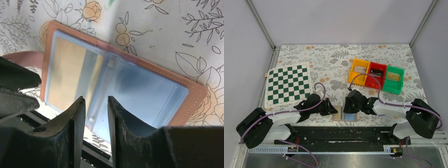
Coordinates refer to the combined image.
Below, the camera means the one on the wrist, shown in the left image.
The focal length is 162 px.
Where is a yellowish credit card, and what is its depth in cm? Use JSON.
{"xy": [64, 73], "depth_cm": 18.3}
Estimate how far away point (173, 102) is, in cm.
13.9
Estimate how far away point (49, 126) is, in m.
0.080
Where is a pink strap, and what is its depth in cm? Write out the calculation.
Location: (25, 57)
Edge pixels: (3, 55), (43, 60)
Apparent size = √((43 − 3)² + (60 − 55)²) = 40 px
Real size ≈ 4.5 cm
Distance = focal length × real size ÷ apparent size = 162 × 4.5 ÷ 40 = 18.2 cm
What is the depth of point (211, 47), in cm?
11.7
